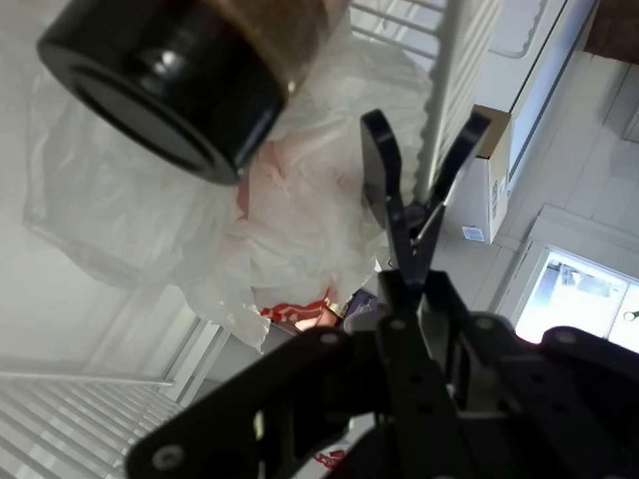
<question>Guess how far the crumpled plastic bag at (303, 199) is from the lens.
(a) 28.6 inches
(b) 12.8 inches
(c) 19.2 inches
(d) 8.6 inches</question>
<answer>d</answer>
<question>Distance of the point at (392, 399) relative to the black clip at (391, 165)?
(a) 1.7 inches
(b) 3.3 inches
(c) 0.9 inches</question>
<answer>b</answer>
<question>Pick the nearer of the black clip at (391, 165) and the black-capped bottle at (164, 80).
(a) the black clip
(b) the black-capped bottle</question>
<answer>b</answer>
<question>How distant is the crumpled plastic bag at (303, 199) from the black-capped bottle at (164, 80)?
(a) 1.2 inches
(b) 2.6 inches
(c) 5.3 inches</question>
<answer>c</answer>
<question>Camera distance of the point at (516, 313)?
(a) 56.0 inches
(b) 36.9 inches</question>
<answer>a</answer>
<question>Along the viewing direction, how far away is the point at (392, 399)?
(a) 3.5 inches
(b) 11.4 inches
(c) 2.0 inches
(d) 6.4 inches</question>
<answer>a</answer>
